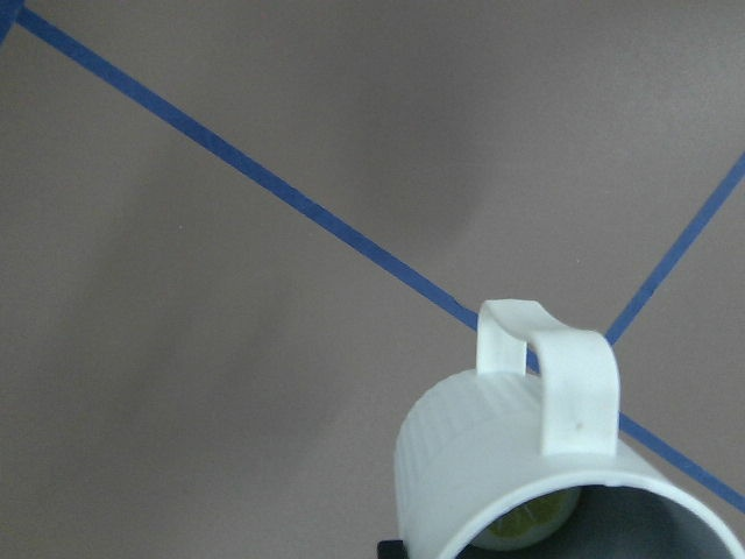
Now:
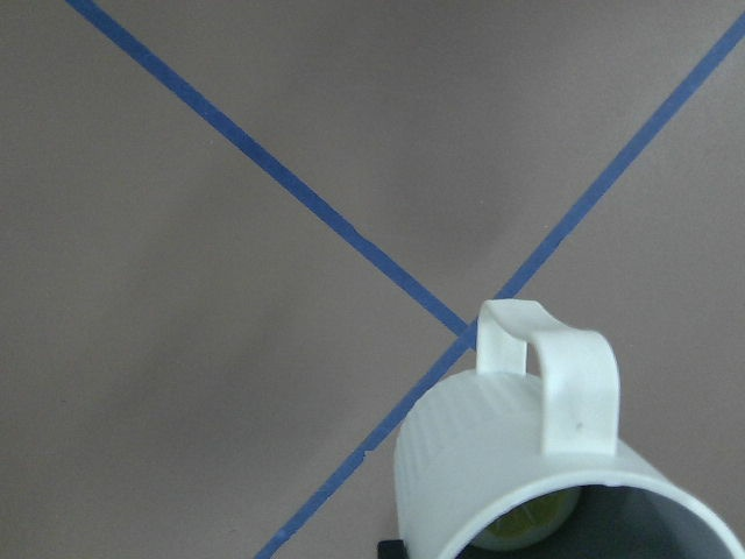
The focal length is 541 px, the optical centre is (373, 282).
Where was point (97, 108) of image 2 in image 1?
[197, 215]
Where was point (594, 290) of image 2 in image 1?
[688, 331]
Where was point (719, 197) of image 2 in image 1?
out of view
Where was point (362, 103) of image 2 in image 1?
[456, 180]
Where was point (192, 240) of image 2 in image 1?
[301, 330]
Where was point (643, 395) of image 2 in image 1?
[737, 421]
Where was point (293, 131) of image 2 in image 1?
[391, 215]
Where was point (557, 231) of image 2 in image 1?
[650, 280]
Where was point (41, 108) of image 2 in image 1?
[141, 221]
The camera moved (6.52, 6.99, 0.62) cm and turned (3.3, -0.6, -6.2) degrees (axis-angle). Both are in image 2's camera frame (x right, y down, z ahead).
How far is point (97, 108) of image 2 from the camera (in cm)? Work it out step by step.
Match in image 1: (197, 215)
Lens distortion: small
With the camera's turn undone = (197, 215) rotated by (-3.3, 0.6, 6.2) degrees = (211, 228)
Shift in y = 228 - 108 = 120 px
Pixels from centre = 228 - 282 = -54 px
Depth = (focal length · move down - pixels from centre · move ahead) / shift = (541 · 6.99 - (-54) · 0.62) / 120 = (3781.59 - (-33.48)) / 120 = 3815.07 / 120 = 31.8 cm
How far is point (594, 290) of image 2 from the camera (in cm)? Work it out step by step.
Match in image 1: (688, 331)
Lens distortion: small
With the camera's turn undone = (688, 331) rotated by (-3.3, 0.6, 6.2) degrees = (689, 398)
Shift in y = 398 - 290 = 108 px
Pixels from centre = 398 - 282 = 116 px
Depth = (focal length · move down - pixels from centre · move ahead) / shift = (541 · 6.99 - 116 · 0.62) / 108 = (3781.59 - 71.92) / 108 = 3709.67 / 108 = 34.3 cm
